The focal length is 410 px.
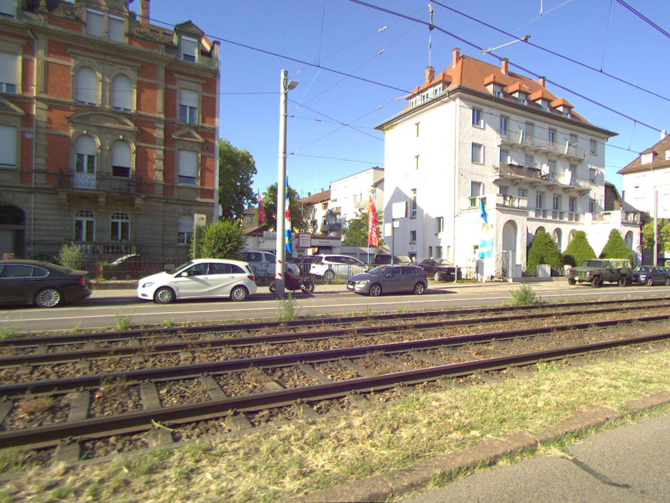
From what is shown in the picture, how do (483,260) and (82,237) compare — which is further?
(483,260)

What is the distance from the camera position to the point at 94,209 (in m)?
23.7

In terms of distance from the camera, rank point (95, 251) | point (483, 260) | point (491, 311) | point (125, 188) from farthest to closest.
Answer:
point (483, 260), point (125, 188), point (95, 251), point (491, 311)

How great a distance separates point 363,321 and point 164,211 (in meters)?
19.7

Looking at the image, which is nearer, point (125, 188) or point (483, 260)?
point (125, 188)

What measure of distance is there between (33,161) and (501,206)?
1239 inches

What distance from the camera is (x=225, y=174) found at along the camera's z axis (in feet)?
175

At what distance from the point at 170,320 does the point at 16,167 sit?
19.1 meters

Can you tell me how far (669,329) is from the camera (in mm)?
8312

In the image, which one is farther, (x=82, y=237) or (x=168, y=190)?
(x=168, y=190)

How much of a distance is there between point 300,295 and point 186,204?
11836 mm

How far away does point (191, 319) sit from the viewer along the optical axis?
30.9ft

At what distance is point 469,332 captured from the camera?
7.70 m

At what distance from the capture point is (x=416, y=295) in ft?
59.0

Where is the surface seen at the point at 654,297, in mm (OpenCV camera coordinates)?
(13163, 1831, 16224)

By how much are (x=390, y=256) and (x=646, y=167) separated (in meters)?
56.7

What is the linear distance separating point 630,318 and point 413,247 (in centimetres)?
3093

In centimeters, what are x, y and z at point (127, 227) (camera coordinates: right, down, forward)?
(-1421, -158, 2919)

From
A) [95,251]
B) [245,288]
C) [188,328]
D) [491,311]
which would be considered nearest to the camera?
[188,328]

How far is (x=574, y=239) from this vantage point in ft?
122

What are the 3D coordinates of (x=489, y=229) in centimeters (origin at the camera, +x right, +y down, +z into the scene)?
(1093, -146, 2858)

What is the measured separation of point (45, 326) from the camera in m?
9.42

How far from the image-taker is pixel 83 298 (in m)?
15.4
